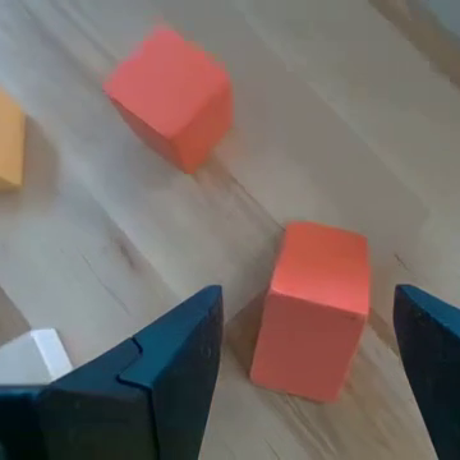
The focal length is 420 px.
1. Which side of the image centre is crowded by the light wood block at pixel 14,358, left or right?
left
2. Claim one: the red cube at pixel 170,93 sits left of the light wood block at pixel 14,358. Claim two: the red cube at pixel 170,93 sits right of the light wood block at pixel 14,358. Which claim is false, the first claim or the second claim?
the first claim
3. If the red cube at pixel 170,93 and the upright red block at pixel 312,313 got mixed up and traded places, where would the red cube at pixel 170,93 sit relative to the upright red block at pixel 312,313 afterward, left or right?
right
